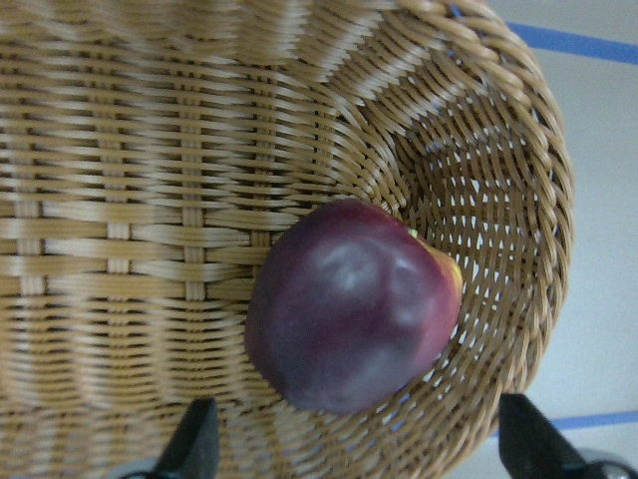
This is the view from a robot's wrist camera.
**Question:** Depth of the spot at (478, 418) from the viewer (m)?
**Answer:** 0.21 meters.

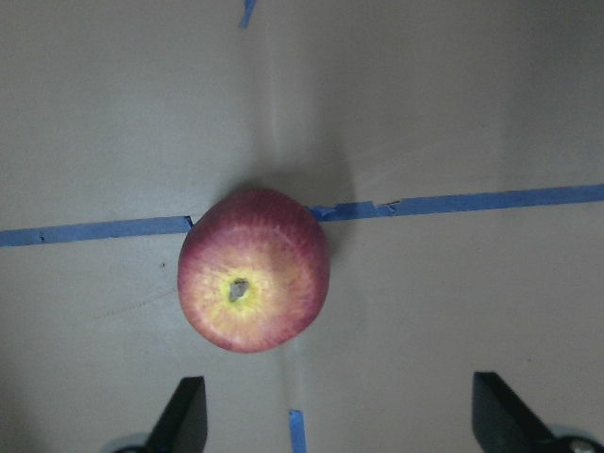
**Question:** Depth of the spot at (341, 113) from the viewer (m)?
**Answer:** 0.23 meters.

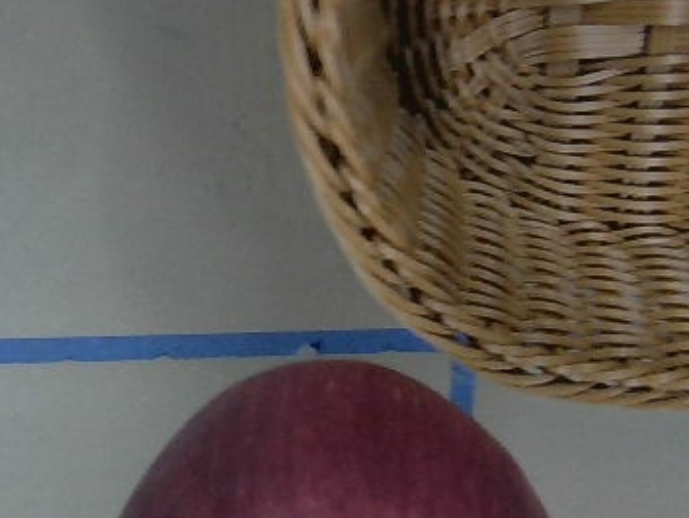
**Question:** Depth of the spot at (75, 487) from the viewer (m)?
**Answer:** 0.35 meters.

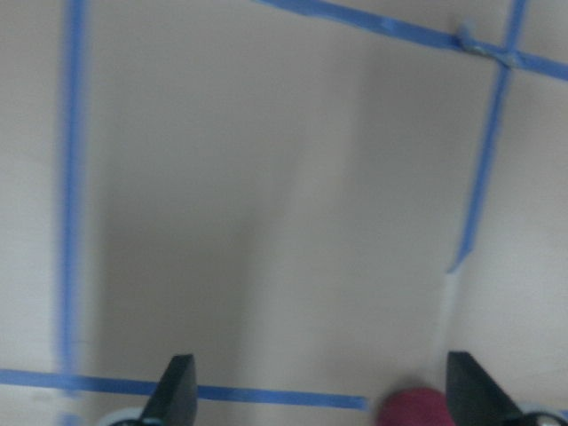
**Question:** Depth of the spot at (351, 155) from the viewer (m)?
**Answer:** 0.25 meters.

